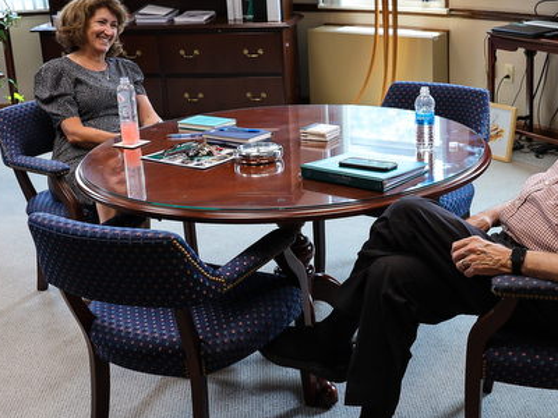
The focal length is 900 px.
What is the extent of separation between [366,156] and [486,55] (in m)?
3.08

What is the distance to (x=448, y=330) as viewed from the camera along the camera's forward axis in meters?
3.04

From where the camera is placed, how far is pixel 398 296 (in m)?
2.15

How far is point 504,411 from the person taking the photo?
8.24ft

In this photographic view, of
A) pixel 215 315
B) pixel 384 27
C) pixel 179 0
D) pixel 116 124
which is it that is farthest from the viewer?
pixel 179 0

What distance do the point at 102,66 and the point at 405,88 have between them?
47.5 inches

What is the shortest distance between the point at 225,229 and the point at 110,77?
0.91 meters

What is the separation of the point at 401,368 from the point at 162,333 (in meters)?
0.59

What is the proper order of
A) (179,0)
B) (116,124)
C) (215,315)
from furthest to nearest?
(179,0) → (116,124) → (215,315)

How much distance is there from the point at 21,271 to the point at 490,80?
278cm

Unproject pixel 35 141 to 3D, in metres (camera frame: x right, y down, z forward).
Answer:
(-0.93, -0.26, 3.50)

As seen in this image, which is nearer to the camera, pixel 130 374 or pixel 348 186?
pixel 348 186

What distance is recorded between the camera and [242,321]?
7.43 ft

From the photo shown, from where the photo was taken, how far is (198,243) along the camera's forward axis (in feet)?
13.1

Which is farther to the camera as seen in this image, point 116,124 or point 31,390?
point 116,124

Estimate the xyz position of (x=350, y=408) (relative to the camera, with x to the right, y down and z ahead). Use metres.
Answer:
(0.21, 0.58, 2.58)

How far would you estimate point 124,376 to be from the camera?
287 cm

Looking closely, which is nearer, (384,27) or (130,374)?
(130,374)

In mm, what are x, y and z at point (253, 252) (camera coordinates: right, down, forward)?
(-63, 109, 2229)

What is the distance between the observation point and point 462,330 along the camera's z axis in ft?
9.96

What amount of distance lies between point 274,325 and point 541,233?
0.72 metres

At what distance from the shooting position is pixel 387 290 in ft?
7.03

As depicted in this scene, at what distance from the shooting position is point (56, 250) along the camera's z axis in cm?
206
